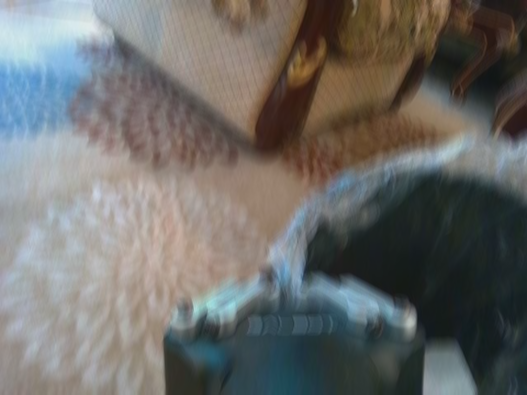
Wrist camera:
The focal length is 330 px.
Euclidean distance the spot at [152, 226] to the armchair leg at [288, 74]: 17.9 in
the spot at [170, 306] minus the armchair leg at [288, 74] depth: -8.7 in
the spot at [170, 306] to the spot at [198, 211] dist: 9.1 in
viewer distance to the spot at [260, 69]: 29.9 in
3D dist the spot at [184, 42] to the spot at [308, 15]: 15.0 in
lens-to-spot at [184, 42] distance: 35.4 in
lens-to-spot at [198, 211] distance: 27.7 in
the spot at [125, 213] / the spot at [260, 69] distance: 17.5 in
